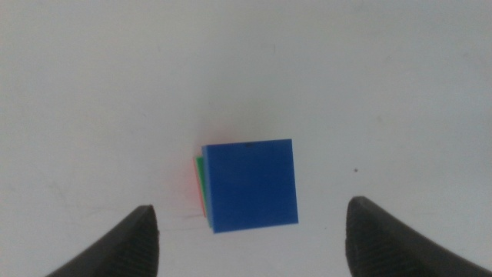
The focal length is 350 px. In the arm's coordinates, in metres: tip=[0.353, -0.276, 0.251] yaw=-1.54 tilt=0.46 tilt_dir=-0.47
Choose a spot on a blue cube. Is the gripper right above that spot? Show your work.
Blue cube: at (250, 183)
Spot straight below the gripper: (221, 200)
Error right in the image ≈ 0.017 m
Error up in the image ≈ 0.008 m
Image right, in the arm's axes = (cos(yaw), sin(yaw)) = (cos(-1.54), sin(-1.54)) = (0.031, -1.000)
Image up, in the arm's axes = (-sin(yaw), cos(yaw)) = (1.000, 0.031)
Move = error right × image right + error up × image up = 0.017 × (0.031, -1.000) + 0.008 × (1.000, 0.031) = (0.009, -0.017) m
Goal = tip + move = (0.353, -0.276) + (0.009, -0.017) = (0.362, -0.293) m
Length of the move = √(0.009² + (-0.017)²) = 0.019 m
Lined up (within 0.02 m)? 0.019 < 0.02, so yes
